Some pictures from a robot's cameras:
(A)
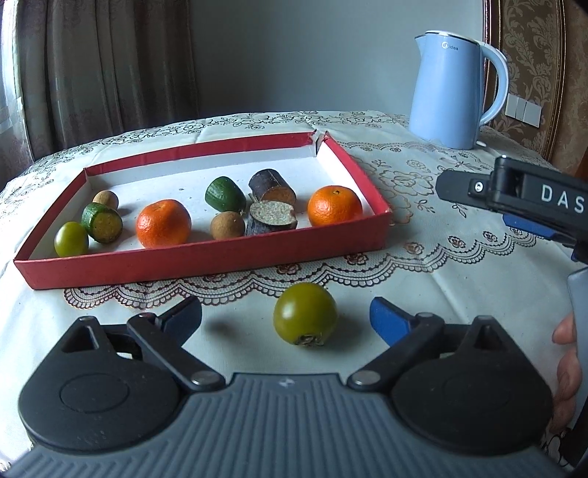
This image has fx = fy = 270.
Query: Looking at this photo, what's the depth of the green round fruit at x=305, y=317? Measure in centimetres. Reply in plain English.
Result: Looking through the camera, the green round fruit at x=305, y=317 is about 12.7cm away.
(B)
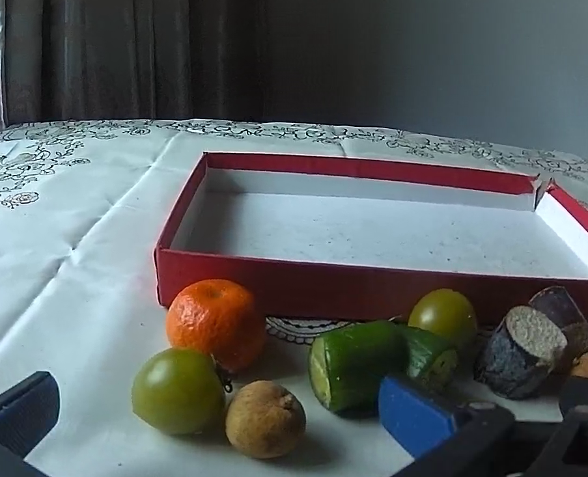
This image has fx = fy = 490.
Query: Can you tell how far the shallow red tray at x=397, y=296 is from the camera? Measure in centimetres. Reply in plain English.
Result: Looking through the camera, the shallow red tray at x=397, y=296 is about 24.4cm away.
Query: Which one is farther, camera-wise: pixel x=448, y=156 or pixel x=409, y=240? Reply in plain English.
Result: Of the pair pixel x=448, y=156 and pixel x=409, y=240, the one farther out is pixel x=448, y=156.
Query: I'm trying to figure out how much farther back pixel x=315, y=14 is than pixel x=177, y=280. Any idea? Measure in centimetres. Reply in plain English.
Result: Taking pixel x=177, y=280 as the reference, pixel x=315, y=14 is farther away by 101.0cm.
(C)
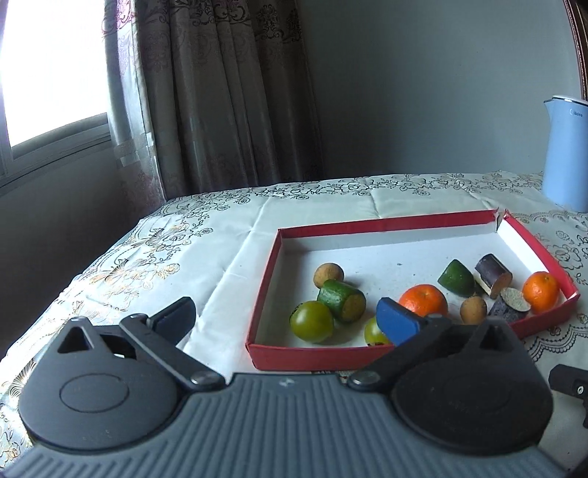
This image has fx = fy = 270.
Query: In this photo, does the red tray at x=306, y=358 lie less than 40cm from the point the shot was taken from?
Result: yes
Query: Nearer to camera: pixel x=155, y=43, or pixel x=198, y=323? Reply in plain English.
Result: Of pixel x=155, y=43 and pixel x=198, y=323, nearest the camera position is pixel x=198, y=323.
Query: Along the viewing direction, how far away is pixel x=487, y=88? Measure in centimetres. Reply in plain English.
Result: The picture puts pixel x=487, y=88 at a depth of 73.2cm.
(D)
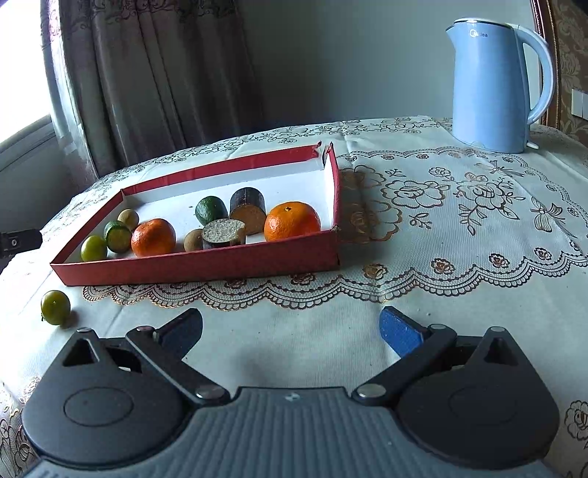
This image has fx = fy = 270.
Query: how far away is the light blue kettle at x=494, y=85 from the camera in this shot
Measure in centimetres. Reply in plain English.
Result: The camera sees the light blue kettle at x=494, y=85 at a depth of 28.8cm.
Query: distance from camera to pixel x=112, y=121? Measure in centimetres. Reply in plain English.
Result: Seen from the camera, pixel x=112, y=121 lies at a depth of 65.8cm.
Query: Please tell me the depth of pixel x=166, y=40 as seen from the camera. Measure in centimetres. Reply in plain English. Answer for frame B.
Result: Pixel x=166, y=40 has a depth from the camera of 94.7cm.
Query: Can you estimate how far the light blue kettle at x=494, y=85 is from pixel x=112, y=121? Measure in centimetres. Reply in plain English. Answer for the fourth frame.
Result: Taking depth into account, pixel x=112, y=121 and the light blue kettle at x=494, y=85 are 95.7cm apart.
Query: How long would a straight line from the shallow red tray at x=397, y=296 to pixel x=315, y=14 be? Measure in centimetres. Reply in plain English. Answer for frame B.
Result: A string stretched from the shallow red tray at x=397, y=296 to pixel x=315, y=14 would measure 119.6cm.
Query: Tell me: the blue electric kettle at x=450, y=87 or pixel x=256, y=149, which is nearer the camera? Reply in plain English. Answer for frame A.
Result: Of pixel x=256, y=149 and the blue electric kettle at x=450, y=87, the one nearer the lens is pixel x=256, y=149.
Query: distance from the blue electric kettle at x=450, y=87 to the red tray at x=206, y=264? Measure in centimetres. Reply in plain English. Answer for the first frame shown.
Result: Taking depth into account, the blue electric kettle at x=450, y=87 and the red tray at x=206, y=264 are 50.8cm apart.
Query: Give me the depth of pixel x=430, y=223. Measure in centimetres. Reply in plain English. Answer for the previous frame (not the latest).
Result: The distance between the lens and pixel x=430, y=223 is 31.8cm.
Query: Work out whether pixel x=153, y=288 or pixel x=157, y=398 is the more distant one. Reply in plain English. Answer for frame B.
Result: Depth comparison of pixel x=153, y=288 and pixel x=157, y=398: the farther is pixel x=153, y=288.
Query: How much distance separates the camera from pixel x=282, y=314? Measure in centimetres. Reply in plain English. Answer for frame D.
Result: Relative to the camera, pixel x=282, y=314 sits at a depth of 17.4cm.
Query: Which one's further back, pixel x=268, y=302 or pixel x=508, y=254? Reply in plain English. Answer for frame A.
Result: Between pixel x=268, y=302 and pixel x=508, y=254, the greater distance from the camera belongs to pixel x=508, y=254.
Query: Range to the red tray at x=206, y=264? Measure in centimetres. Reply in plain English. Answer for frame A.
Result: The depth of the red tray at x=206, y=264 is 17.8cm.
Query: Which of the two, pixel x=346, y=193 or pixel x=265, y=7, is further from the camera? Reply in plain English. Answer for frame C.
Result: Between pixel x=265, y=7 and pixel x=346, y=193, the one that lies farther from the camera is pixel x=265, y=7.
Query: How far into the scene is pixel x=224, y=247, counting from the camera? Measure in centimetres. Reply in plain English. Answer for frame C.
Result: From the look of it, pixel x=224, y=247 is 39.5cm from the camera.
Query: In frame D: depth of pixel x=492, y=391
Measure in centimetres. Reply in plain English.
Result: From where the picture was taken, pixel x=492, y=391 is about 4.6cm away.
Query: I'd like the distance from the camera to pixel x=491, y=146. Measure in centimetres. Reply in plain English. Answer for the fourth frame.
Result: Pixel x=491, y=146 is at a depth of 34.4cm.
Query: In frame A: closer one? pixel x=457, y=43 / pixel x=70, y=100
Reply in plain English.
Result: Between pixel x=457, y=43 and pixel x=70, y=100, the one more in the foreground is pixel x=457, y=43.
